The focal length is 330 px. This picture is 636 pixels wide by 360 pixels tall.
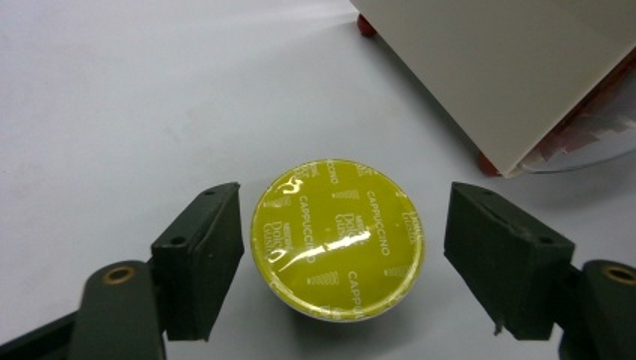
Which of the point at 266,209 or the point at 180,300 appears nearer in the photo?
the point at 180,300

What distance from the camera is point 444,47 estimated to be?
149 millimetres

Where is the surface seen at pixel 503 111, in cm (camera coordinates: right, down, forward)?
(7.4, -2.7, 12.9)

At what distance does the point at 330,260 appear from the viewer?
0.09 meters

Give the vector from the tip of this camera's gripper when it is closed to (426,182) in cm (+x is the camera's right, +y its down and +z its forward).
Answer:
(4.2, -0.5, 4.4)

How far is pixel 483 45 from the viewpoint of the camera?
0.13 m

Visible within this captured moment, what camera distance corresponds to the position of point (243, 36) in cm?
21.2

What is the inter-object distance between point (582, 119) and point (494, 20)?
1.87 inches

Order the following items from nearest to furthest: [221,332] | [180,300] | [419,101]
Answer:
[180,300], [221,332], [419,101]

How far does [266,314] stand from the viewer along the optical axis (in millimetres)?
118

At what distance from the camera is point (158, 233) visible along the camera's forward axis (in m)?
0.13

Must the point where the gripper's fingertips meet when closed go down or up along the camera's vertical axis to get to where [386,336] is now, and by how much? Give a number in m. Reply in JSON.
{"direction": "down", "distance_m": 0.050}

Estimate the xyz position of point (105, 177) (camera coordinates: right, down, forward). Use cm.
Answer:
(-9.4, -0.1, 14.4)

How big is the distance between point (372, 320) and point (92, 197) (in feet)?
0.42

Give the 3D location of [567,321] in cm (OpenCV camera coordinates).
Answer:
(4.9, 2.8, 6.3)

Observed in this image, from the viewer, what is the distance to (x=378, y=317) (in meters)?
0.12

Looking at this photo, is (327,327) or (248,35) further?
(248,35)

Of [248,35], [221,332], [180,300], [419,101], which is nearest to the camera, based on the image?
[180,300]

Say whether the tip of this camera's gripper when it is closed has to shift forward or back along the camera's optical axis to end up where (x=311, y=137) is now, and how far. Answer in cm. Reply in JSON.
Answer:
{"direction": "forward", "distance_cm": 5.4}

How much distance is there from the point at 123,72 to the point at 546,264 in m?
0.21

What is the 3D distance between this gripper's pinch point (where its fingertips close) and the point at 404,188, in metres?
0.05

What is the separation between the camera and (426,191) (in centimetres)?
15.3

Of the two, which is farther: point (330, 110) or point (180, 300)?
point (330, 110)

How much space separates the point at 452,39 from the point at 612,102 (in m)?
0.06

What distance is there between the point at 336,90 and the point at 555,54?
10.7 centimetres

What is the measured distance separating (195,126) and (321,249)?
0.11 m

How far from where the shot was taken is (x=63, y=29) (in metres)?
0.20
